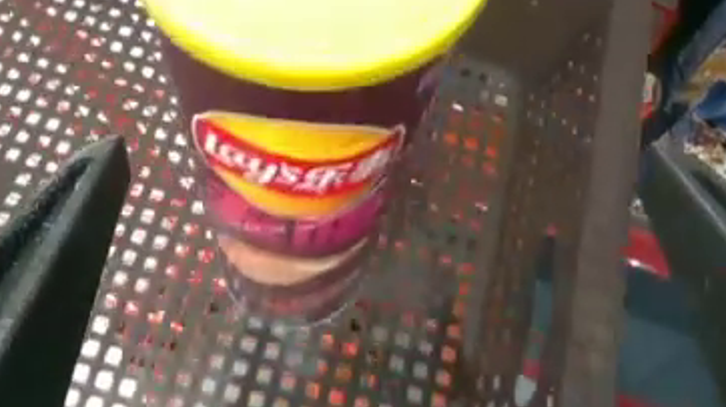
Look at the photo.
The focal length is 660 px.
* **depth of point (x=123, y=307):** 0.305 metres
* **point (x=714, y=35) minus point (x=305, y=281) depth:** 0.385 metres
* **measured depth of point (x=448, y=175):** 0.349 metres
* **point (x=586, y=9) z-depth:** 0.329 metres
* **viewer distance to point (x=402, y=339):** 0.314 metres
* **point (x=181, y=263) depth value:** 0.316 metres
